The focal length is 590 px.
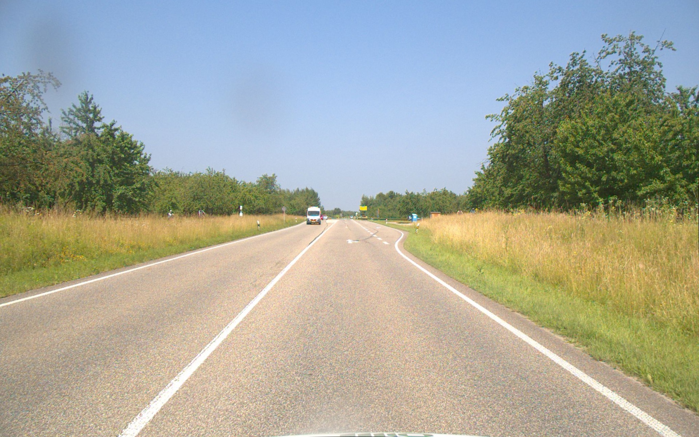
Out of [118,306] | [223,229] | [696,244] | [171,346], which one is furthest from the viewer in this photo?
[223,229]

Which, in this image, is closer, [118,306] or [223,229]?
[118,306]

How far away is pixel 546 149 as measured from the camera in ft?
131

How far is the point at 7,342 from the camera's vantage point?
691cm

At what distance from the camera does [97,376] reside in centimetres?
564

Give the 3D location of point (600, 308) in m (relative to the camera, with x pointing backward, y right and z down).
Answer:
(-9.62, 4.02, 1.46)

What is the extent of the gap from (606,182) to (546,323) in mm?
25561

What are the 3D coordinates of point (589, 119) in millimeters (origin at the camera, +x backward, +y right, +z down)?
(-32423, 12912, -4993)

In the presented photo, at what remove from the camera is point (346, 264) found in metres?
18.3

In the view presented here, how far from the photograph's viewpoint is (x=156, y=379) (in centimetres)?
551

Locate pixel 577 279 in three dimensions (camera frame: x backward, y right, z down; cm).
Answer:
(-1265, 479, 133)

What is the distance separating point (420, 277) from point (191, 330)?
817cm

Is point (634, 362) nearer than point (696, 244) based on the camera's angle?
Yes

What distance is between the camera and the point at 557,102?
4304 centimetres

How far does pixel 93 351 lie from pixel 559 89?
39.3 metres

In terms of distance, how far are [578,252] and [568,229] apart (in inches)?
150

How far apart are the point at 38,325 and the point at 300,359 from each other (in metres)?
4.10

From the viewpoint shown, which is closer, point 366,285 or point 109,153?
point 366,285

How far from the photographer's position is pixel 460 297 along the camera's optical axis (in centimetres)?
1124

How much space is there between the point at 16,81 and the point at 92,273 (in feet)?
77.7

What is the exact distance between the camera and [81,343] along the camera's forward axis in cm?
695

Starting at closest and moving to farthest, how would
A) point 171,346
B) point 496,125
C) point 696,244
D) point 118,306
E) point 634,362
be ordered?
point 634,362, point 171,346, point 118,306, point 696,244, point 496,125

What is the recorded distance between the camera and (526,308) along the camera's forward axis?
9.60m
